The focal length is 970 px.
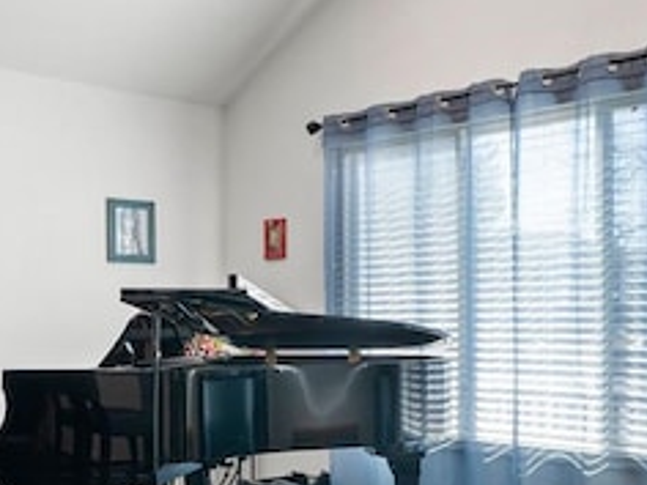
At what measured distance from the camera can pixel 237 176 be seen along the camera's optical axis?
18.2 feet

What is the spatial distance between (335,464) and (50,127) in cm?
220

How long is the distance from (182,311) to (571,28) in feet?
6.31

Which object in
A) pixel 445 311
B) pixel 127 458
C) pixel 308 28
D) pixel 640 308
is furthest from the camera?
pixel 308 28

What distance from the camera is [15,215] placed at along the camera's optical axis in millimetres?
4838

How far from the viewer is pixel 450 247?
4278mm

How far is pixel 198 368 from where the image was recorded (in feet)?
10.1

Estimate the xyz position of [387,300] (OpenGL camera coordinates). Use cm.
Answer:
(31, -28, -452)

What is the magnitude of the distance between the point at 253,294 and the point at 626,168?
148 centimetres

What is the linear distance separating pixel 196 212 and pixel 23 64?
120cm

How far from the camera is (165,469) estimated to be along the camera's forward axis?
119 inches

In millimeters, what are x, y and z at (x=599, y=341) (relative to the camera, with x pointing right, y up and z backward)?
(1066, -383, -3647)

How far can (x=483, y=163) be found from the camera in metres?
4.13

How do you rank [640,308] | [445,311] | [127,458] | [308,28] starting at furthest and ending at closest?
1. [308,28]
2. [445,311]
3. [640,308]
4. [127,458]

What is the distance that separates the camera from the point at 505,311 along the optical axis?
3994 millimetres

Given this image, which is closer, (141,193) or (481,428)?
(481,428)

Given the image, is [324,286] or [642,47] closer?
[642,47]

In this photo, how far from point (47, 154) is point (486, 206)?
2.26m

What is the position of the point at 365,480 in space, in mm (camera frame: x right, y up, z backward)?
(208, -1158, -4583)

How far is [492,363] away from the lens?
4026 millimetres

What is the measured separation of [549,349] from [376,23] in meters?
1.85

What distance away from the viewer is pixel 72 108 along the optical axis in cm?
510
